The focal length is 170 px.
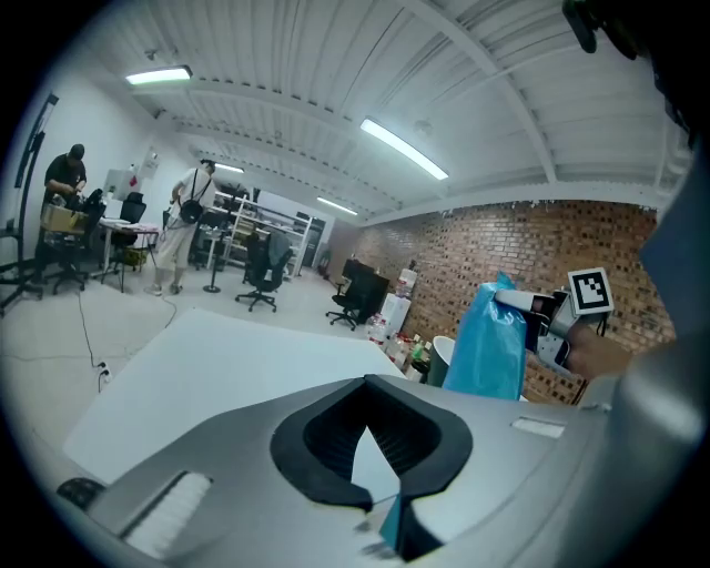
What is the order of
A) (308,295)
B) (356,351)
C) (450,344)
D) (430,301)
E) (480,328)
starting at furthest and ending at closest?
(308,295) > (430,301) > (450,344) > (356,351) > (480,328)

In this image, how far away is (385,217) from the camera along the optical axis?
403.2 centimetres

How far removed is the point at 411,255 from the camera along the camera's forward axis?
2.852m

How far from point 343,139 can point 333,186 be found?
1.898m

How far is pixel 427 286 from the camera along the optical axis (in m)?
2.344

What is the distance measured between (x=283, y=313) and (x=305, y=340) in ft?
6.864

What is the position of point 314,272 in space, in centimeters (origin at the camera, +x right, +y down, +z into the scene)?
(-144.6, -47.1, 539.1)

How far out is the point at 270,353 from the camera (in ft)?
1.491

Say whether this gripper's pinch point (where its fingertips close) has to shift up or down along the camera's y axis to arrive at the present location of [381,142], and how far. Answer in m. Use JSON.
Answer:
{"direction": "up", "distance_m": 1.944}

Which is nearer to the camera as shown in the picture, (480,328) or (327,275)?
(480,328)

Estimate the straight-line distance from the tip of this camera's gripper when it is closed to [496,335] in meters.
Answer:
0.235

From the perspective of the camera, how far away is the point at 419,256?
2.634 metres

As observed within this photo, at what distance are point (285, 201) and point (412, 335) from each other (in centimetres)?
507.9

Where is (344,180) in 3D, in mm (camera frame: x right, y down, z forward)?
(-291, -2230, 3146)

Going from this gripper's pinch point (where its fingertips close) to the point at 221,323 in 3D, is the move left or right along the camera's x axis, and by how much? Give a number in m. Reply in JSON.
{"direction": "left", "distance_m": 0.481}

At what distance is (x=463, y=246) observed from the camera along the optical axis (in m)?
1.928

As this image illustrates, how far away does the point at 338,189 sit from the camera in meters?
3.868

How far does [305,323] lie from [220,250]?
1.833m

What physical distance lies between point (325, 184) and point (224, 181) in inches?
131.39

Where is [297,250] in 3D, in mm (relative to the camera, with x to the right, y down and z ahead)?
(-1715, -1036, 4525)

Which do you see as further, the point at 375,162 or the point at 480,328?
the point at 375,162

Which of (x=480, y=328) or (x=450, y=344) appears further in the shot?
(x=450, y=344)

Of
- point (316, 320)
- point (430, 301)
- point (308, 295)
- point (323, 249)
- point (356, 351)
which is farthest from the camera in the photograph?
point (323, 249)

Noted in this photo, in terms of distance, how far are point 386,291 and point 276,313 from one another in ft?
6.586

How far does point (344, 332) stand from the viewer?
256.7cm

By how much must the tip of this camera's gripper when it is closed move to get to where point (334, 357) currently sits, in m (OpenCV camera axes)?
(-0.093, 0.199, 0.453)

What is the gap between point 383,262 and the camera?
3623 mm
